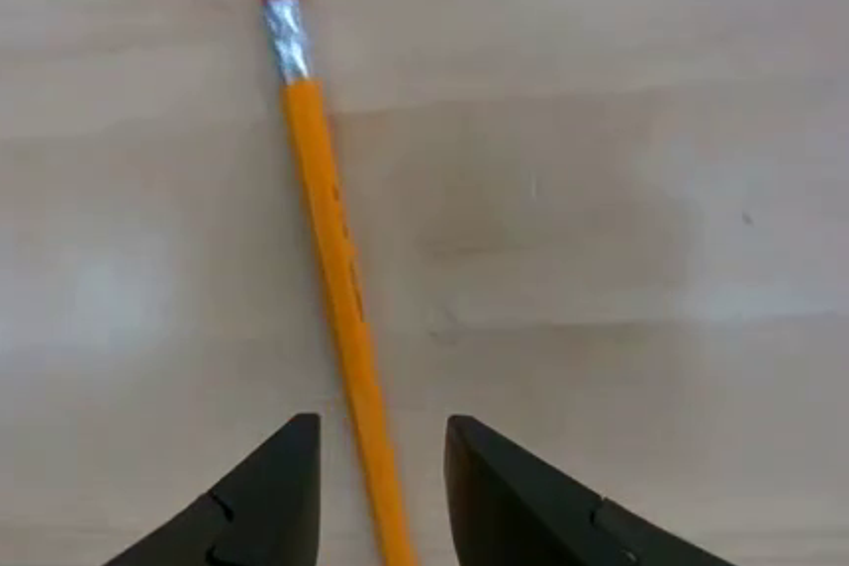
### Compute the lateral displacement of the yellow-orange pencil from the center of the fingertips.
1.7 cm to the left

### Determine the axial distance between the fingertips and the yellow-orange pencil.
3.6 cm

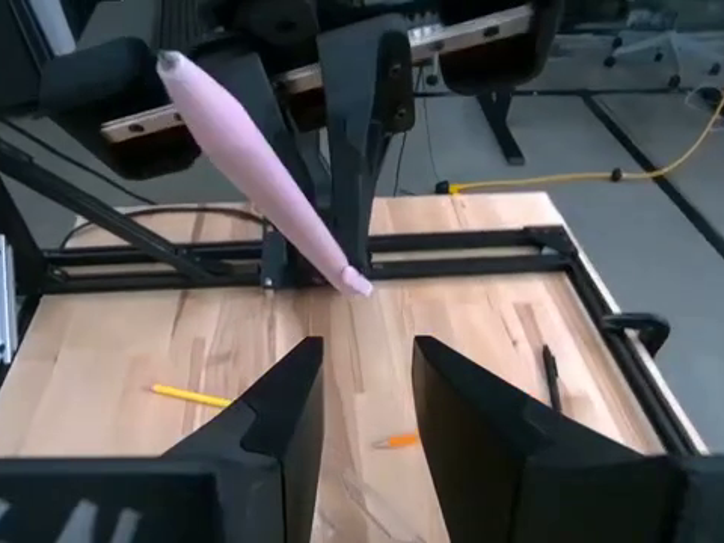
### Compute the lateral displacement of the pink pencil at (x=222, y=128) from the center of the fingertips.
3.5 cm to the left

### Determine the axial distance between the fingertips and the pink pencil at (x=222, y=128).
2.5 cm

